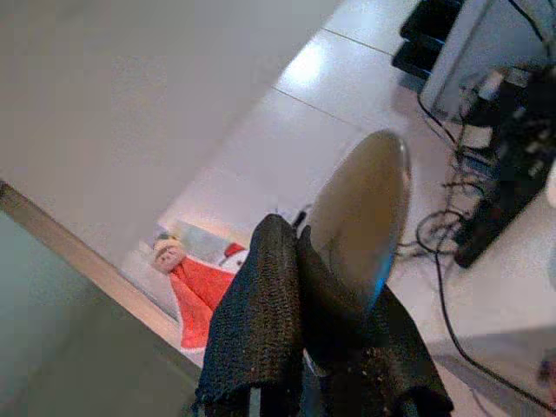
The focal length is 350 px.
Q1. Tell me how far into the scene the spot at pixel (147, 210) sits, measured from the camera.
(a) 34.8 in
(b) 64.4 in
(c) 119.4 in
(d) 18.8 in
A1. a

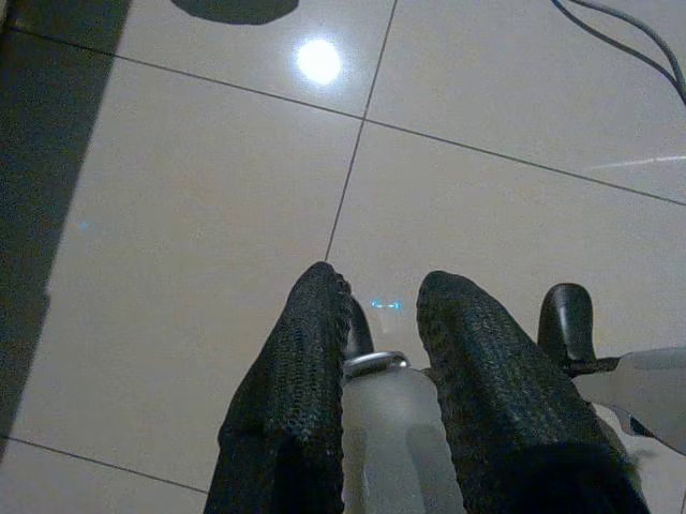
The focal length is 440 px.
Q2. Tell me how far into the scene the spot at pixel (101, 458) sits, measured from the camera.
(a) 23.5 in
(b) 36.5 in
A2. a

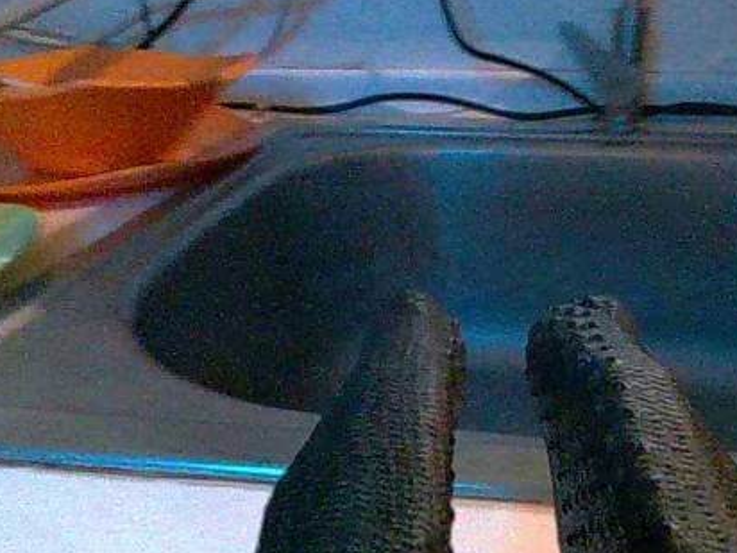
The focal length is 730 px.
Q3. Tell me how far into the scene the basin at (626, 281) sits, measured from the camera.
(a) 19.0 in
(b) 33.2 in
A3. a

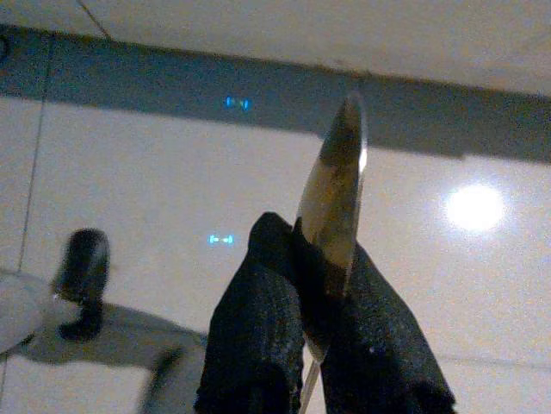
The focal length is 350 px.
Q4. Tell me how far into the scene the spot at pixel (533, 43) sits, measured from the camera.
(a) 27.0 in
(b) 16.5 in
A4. b

